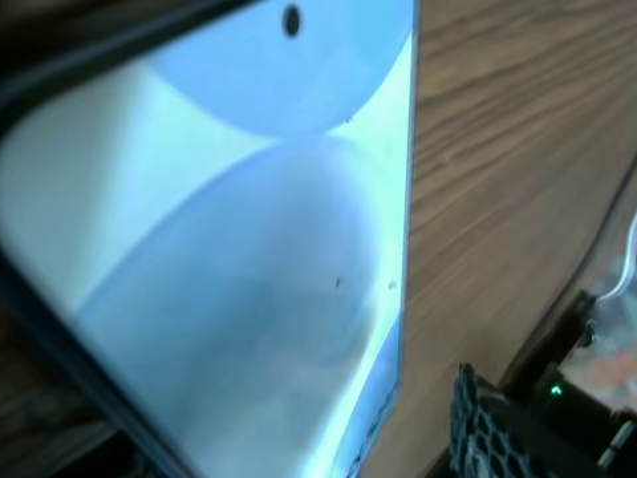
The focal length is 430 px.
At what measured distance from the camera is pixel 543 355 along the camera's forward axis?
1.404ft

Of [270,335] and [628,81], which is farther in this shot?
[628,81]

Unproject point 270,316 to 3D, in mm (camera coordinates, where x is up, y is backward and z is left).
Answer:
(-15, -85, 9)

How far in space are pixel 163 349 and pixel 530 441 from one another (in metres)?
0.058

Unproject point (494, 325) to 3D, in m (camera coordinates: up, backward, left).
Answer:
(-0.055, -0.267, -0.112)

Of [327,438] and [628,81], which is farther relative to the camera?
[628,81]

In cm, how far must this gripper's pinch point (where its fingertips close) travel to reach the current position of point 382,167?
5.1

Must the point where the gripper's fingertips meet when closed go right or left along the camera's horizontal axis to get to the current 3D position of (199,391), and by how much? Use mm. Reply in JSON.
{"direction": "left", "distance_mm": 27}

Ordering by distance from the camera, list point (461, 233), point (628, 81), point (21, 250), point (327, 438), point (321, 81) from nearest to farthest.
point (21, 250), point (321, 81), point (327, 438), point (461, 233), point (628, 81)

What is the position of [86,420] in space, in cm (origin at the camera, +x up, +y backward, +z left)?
(-3.3, -7.9, 4.2)

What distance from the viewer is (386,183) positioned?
102 mm

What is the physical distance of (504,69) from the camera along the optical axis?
0.407 ft

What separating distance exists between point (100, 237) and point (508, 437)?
68mm

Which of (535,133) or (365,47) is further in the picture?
(535,133)

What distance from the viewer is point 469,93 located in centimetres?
11.7

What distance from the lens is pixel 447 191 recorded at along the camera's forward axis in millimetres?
136

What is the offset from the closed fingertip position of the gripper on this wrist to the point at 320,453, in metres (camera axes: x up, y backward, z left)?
(-0.031, -0.036, 0.003)

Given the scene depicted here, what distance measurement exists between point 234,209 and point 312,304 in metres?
0.036

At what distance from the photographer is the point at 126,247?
2.26 inches

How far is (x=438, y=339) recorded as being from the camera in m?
0.201

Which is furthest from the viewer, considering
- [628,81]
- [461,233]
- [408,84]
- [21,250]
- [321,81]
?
[628,81]

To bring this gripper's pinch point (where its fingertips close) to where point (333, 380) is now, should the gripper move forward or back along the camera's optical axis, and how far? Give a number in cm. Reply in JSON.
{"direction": "forward", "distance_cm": 2.3}

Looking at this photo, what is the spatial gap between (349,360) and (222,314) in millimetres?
57

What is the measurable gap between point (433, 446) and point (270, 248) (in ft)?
0.958

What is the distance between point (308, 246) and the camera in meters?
0.086

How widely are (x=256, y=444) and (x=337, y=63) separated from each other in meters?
0.084

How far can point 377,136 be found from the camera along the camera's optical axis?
0.297 feet
